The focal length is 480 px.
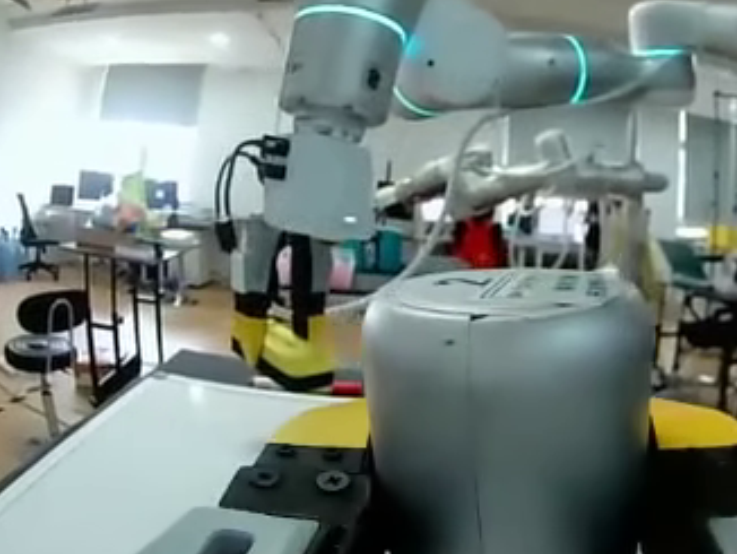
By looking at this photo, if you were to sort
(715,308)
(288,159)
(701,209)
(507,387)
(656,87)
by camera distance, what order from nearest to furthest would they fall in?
(507,387), (288,159), (656,87), (715,308), (701,209)

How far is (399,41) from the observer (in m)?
0.36

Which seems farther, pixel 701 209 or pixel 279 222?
pixel 701 209

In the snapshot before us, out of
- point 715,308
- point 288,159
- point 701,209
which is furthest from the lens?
point 701,209

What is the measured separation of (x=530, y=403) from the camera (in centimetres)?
6.6

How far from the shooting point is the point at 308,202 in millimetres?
364

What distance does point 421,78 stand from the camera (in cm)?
42.3

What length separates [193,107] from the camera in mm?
4705

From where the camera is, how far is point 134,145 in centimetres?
472.4

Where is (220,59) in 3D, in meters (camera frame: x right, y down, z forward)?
(-1.731, -2.174, 4.629)

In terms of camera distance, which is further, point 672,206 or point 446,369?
point 672,206

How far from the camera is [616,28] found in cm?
314.3

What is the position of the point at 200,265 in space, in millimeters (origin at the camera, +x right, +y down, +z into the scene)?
(-1919, -61, 5186)

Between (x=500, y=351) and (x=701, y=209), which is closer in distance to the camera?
(x=500, y=351)

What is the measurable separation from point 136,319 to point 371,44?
2655mm

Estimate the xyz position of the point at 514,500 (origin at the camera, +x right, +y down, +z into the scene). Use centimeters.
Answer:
(2.0, 3.7, 6.9)

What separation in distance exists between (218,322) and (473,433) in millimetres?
4037

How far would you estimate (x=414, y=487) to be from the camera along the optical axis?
0.257 feet

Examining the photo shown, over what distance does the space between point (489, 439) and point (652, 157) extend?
5.35m

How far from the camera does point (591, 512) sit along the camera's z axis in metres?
0.07

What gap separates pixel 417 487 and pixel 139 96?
5.62 metres

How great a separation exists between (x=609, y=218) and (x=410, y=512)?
234.8 centimetres

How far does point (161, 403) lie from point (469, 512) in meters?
0.51
